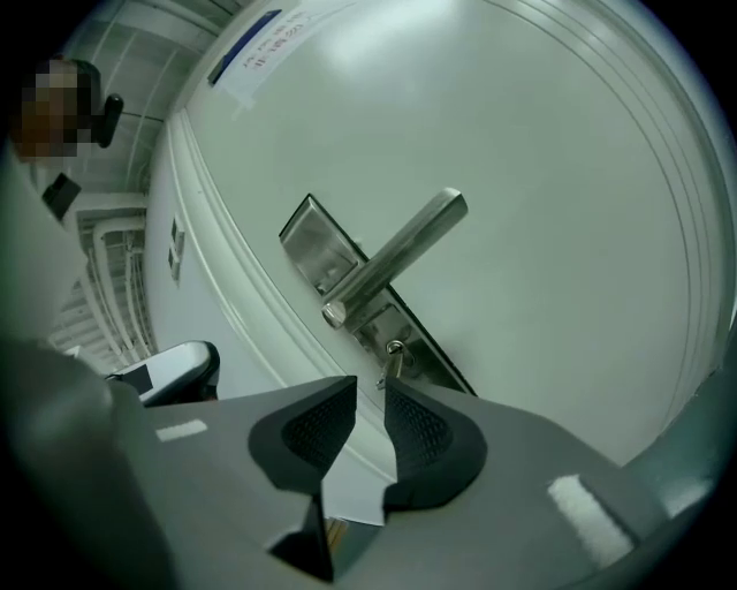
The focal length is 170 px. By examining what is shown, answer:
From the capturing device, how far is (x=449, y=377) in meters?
0.161

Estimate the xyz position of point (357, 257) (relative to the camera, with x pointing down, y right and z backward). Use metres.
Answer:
(-0.033, -0.012, -0.164)

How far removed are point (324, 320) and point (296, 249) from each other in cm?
9.1

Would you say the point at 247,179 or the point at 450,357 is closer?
the point at 450,357

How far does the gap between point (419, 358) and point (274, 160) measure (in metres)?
0.295

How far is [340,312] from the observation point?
13.5 cm

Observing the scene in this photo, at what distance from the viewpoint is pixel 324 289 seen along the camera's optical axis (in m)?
0.186

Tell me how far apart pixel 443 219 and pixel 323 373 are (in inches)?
9.14

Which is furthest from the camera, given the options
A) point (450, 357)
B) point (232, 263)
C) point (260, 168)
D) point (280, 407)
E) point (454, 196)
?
point (232, 263)

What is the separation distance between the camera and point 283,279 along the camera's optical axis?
21.5 cm

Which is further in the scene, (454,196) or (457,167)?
(457,167)

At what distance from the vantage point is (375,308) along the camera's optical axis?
17.1 cm

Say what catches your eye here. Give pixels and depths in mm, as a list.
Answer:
- handle (396, 259): 110 mm
- small key (394, 358): 176 mm

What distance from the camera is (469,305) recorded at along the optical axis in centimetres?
14.9

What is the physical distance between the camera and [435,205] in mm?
91

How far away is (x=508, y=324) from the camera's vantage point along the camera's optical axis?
0.457ft

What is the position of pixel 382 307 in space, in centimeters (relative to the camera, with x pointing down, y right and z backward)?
(1.4, 1.3, -16.8)

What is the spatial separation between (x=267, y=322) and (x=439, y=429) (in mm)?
249
